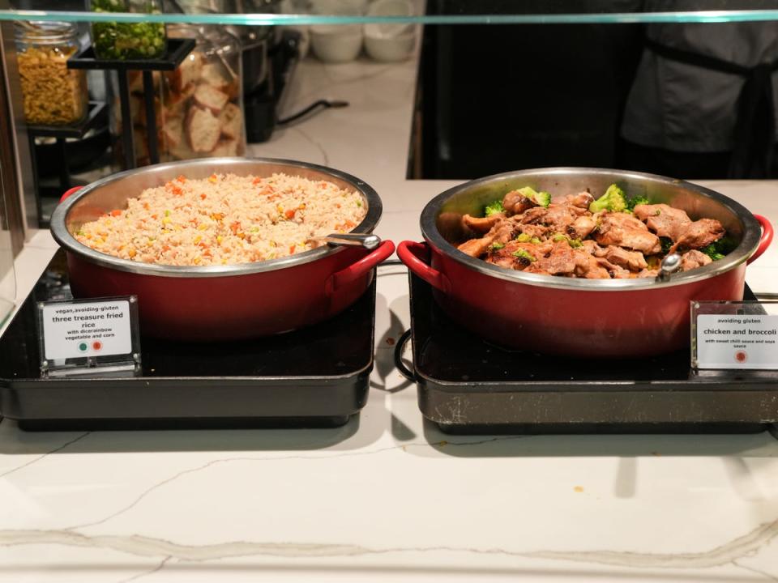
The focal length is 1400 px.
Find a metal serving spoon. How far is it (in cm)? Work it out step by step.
Position in the image: (350, 240)
Opposite edges: (309, 237), (380, 241)
Size in the image = √((380 − 309)² + (241 − 237)²) = 71 px
True size ≈ 7.6 cm
Depth = focal length × true size ÷ size in the image = 1400 × 7.6 ÷ 71 = 149.9 cm
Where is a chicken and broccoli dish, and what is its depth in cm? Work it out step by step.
Position in the image: (592, 236)
Opposite edges: (465, 226), (735, 243)
Size in the image = √((735 − 465)² + (243 − 226)²) = 271 px
True size ≈ 30.5 cm
Depth = focal length × true size ÷ size in the image = 1400 × 30.5 ÷ 271 = 157.6 cm
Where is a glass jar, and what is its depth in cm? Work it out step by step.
Position in the image: (203, 98)
Opposite edges: (197, 156), (211, 27)
Size in the image = √((211 − 197)² + (156 − 27)²) = 130 px
True size ≈ 18.8 cm
Depth = focal length × true size ÷ size in the image = 1400 × 18.8 ÷ 130 = 202.5 cm
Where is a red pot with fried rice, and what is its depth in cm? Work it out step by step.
Position in the image: (219, 282)
Opposite edges: (53, 236), (372, 272)
Size in the image = √((372 − 53)² + (272 − 236)²) = 321 px
True size ≈ 34.6 cm
Depth = focal length × true size ÷ size in the image = 1400 × 34.6 ÷ 321 = 150.9 cm
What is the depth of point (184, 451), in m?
1.50
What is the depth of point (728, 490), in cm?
144.7
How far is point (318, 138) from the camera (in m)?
2.39
